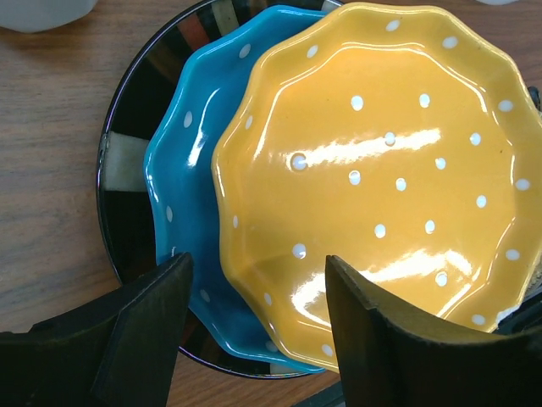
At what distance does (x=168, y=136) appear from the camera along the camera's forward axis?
147mm

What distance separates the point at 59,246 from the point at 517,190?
26.8 centimetres

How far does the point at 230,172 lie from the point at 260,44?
0.070 meters

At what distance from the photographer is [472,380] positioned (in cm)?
4.6

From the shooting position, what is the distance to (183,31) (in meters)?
0.159

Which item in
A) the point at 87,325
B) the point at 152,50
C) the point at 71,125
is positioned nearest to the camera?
the point at 87,325

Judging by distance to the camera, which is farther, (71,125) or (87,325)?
(71,125)

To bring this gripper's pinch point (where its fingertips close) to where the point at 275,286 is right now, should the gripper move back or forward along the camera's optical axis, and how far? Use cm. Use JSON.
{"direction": "forward", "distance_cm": 1.9}

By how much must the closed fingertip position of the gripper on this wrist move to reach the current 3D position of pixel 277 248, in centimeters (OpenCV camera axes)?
(0.9, -0.3, 1.9)

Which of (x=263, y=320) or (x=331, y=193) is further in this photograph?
(x=331, y=193)

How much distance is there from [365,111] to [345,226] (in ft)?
0.204

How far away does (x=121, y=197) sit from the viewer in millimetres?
151

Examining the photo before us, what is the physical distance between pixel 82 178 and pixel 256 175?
0.321 feet

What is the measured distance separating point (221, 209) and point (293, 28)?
0.334 feet

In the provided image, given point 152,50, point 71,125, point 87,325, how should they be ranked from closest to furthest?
point 87,325, point 152,50, point 71,125

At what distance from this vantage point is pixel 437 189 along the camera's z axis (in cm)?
18.9

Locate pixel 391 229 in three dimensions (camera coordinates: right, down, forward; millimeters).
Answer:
(64, 13, 184)

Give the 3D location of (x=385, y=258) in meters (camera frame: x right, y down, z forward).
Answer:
(0.061, 0.029, 0.185)

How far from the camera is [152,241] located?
16.0 cm

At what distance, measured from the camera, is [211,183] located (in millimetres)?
166

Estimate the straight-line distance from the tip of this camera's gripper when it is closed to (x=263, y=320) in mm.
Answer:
29

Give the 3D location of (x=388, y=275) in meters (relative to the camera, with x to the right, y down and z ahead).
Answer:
(0.063, 0.039, 0.186)

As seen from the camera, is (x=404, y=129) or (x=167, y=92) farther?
(x=404, y=129)

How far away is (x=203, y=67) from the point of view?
15.1cm

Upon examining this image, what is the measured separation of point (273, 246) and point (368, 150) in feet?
0.237

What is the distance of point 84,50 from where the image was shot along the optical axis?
6.82 inches

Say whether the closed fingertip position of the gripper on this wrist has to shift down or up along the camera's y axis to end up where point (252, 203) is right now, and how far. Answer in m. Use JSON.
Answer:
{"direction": "up", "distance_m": 0.026}
